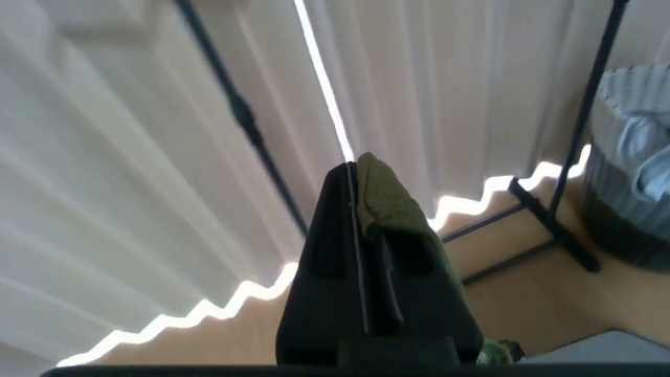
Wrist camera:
Query: Let me know the depth of the point at <620, 43>. Tell me briefly.
Result: 91.6 cm.
Query: Let me know the depth of the point at <341, 136>. Tell me briefly.
Result: 85.1 cm.
Query: Let me know the depth of the point at <275, 317>. Tell me briefly.
Result: 120.7 cm.
Query: Let me know the depth of the point at <259, 56>. Tell me briefly.
Result: 72.0 cm.
Query: Let me know the depth of the point at <246, 169>. Tell me briefly.
Result: 84.5 cm.
